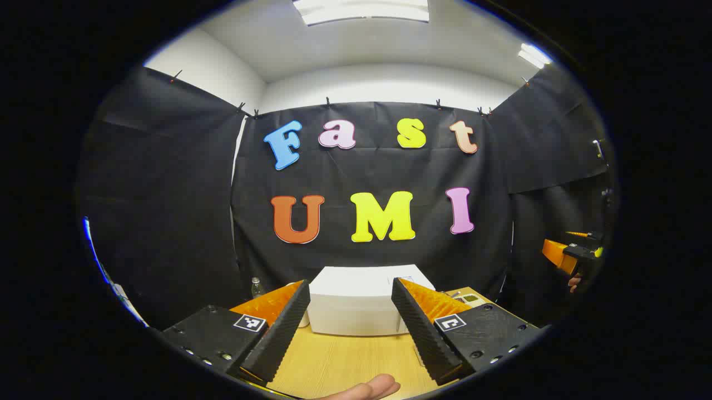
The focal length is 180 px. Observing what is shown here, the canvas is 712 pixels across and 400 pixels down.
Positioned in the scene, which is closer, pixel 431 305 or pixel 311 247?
pixel 431 305

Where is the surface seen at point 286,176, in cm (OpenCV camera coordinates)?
(-38.2, -17.3, 97.0)

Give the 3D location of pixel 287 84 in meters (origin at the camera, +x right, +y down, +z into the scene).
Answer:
(-0.668, -1.372, 1.345)

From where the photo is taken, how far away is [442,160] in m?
0.941

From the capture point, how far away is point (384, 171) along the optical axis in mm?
958

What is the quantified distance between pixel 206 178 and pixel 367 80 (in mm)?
1574

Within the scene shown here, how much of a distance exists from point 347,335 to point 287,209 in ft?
2.510

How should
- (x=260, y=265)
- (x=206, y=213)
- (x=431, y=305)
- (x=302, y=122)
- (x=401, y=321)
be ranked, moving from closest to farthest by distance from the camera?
(x=431, y=305), (x=401, y=321), (x=206, y=213), (x=260, y=265), (x=302, y=122)

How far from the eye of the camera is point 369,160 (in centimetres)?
96.8

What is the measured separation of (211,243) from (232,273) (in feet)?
0.776

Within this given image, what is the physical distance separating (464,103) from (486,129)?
332 millimetres

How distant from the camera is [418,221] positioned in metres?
0.896

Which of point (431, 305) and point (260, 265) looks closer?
point (431, 305)

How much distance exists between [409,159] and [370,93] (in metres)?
0.691

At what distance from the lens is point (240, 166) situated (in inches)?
37.21

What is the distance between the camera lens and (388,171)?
3.141 feet

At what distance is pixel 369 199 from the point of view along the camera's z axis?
0.938 metres

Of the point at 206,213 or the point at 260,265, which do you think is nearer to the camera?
the point at 206,213

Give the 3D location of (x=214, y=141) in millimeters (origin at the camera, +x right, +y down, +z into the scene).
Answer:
(-822, -411, 759)

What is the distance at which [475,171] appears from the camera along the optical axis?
0.898 m

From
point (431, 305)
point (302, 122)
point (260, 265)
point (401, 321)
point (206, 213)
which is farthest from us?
point (302, 122)

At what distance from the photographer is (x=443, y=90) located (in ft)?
3.401

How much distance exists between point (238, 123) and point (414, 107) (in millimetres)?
1223
